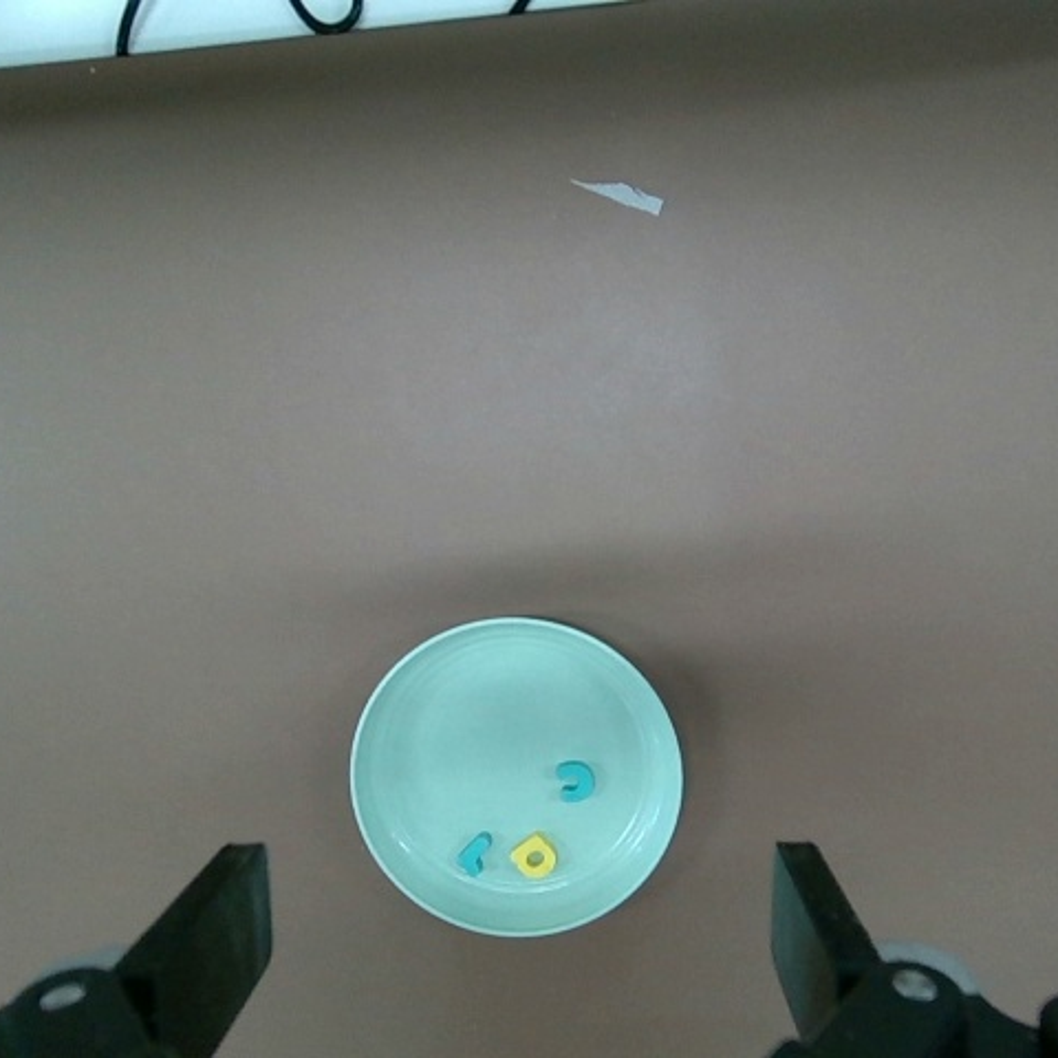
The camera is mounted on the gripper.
Measured side to side, is the green plate @ <470, 726> larger than 3 inches? Answer yes or no.
=> yes
Along the viewing direction, how far away is the green plate @ <470, 726>? Tell me briefly.
=> Looks like 20.8 inches.
